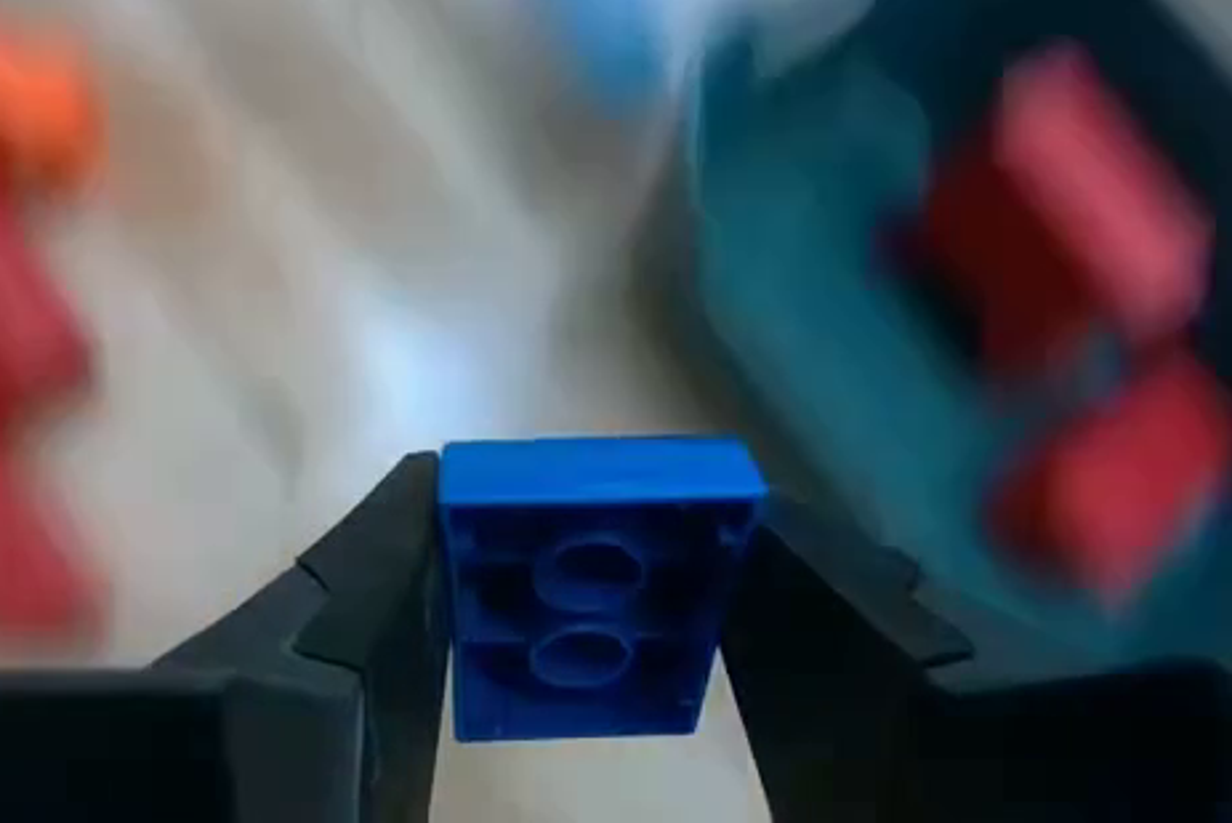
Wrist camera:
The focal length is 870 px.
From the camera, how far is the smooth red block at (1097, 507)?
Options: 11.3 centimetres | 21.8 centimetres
21.8 centimetres
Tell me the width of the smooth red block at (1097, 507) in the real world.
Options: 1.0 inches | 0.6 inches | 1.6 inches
1.6 inches
